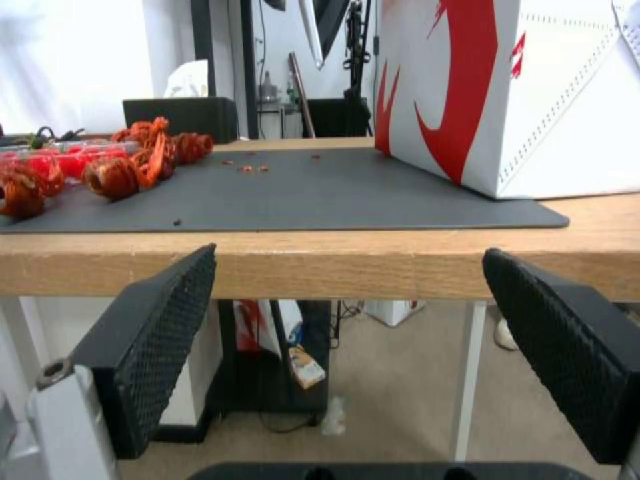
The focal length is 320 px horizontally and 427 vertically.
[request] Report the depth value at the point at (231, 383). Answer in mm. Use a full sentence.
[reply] The camera is separated from the point at (231, 383) by 1219 mm.
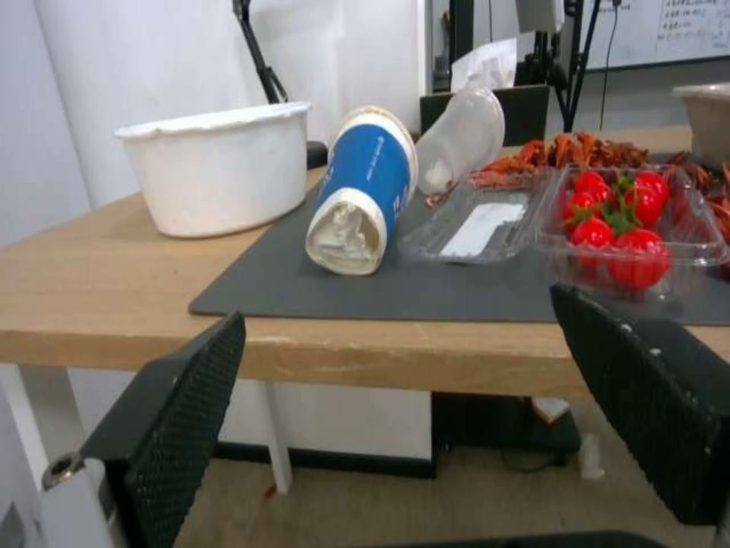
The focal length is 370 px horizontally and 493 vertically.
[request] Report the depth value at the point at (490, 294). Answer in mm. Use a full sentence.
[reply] The camera is separated from the point at (490, 294) by 255 mm.
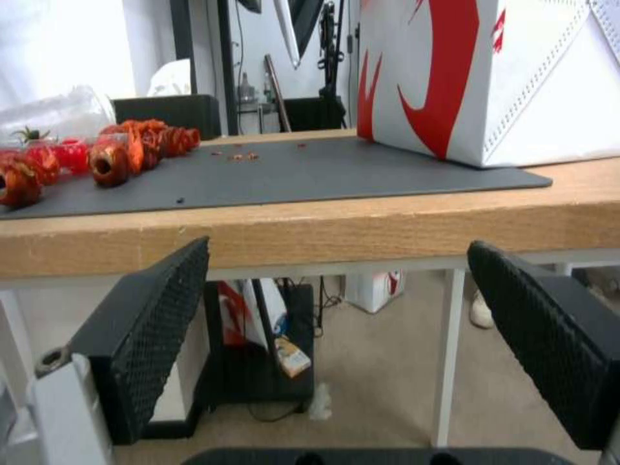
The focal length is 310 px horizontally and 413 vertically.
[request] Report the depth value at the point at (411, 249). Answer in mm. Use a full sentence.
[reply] The camera is separated from the point at (411, 249) by 183 mm.
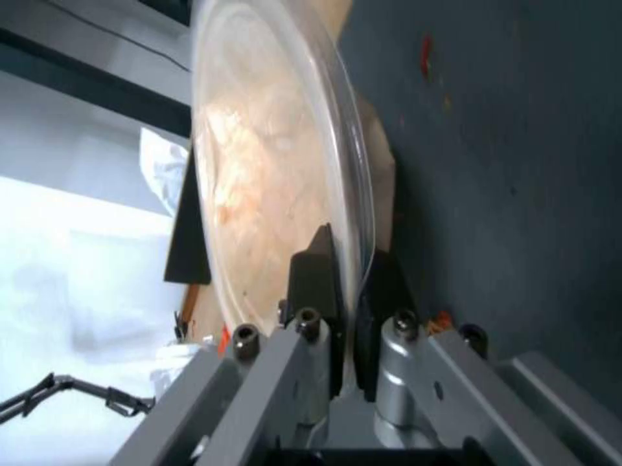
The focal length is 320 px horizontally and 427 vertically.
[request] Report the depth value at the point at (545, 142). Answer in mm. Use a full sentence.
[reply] The camera is separated from the point at (545, 142) by 112 mm.
